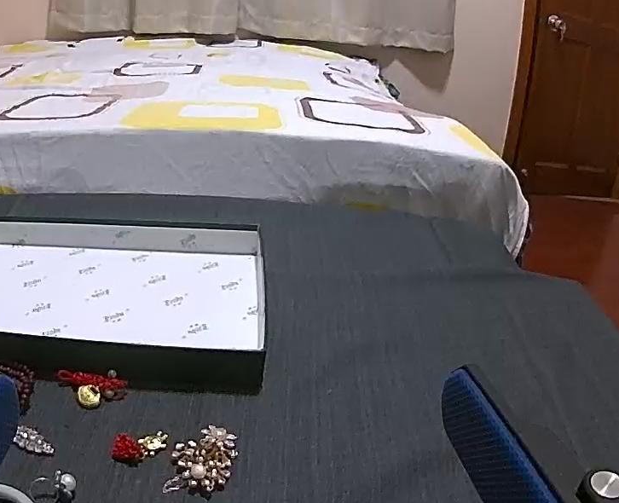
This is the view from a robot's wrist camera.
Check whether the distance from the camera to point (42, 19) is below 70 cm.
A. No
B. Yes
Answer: A
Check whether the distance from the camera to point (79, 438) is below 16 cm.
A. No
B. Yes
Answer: A
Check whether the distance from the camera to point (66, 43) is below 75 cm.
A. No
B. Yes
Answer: A
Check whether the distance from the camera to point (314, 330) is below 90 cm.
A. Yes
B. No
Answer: A
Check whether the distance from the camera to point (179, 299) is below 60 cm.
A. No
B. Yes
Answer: B
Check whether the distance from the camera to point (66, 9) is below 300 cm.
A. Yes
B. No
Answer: A
